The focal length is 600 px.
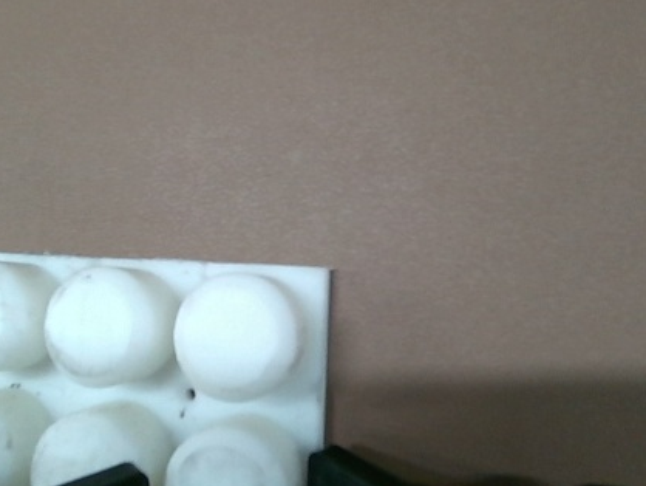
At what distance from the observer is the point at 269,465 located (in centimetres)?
12.9

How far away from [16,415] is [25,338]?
0.019 meters

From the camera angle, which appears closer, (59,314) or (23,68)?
(59,314)

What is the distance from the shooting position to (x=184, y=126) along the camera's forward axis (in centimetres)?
16.1

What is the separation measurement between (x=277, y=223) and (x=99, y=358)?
5.3 cm

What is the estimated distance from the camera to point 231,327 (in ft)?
0.433

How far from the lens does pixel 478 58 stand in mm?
148

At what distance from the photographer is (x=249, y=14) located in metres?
0.161

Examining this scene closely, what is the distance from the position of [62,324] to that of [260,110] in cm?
7.3

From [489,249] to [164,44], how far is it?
10.4 cm

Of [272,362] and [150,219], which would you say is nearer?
[272,362]

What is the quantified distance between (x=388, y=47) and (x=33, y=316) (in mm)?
113

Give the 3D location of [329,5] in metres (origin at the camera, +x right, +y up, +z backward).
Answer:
(0.002, 0.063, -0.157)

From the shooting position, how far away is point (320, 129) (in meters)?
0.153

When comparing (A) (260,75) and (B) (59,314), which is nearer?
(B) (59,314)

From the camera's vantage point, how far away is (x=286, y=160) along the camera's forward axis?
0.506ft

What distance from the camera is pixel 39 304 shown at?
14.7cm

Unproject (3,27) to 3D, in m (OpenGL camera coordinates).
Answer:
(-0.099, 0.067, -0.175)

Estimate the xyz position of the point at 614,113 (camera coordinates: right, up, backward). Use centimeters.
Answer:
(6.7, 3.0, -14.1)

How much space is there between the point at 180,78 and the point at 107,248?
0.168ft

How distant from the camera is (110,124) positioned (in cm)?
16.5
